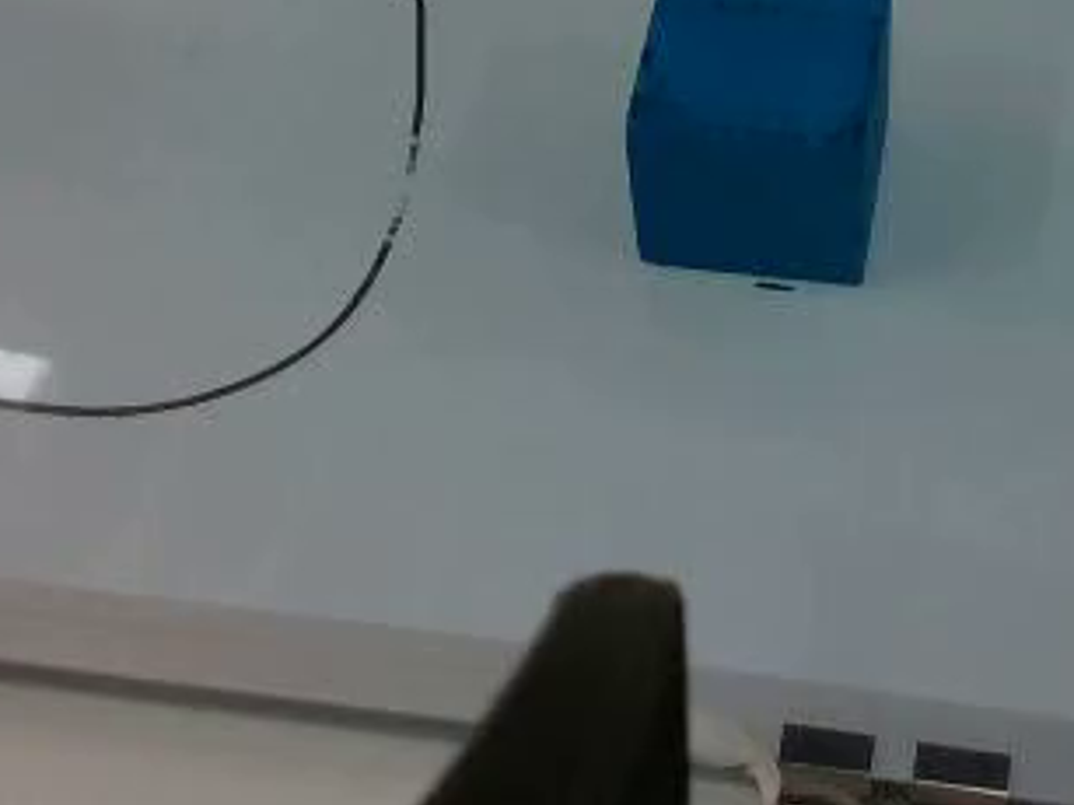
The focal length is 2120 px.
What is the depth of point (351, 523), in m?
0.439
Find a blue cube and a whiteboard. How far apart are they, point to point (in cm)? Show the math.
Blue cube: at (760, 92), depth ≈ 44.0 cm
Whiteboard: at (232, 169), depth ≈ 50.0 cm
Difference in the image plane ≈ 12.5 cm
Depth difference = 50.0 - 44.0 = 6.0 cm
Total distance = √(difference in the image plane² + depth difference²) = √(12.5² + 6.0²) = 13.9 cm
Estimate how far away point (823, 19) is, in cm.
45.2
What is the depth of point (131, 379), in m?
0.464
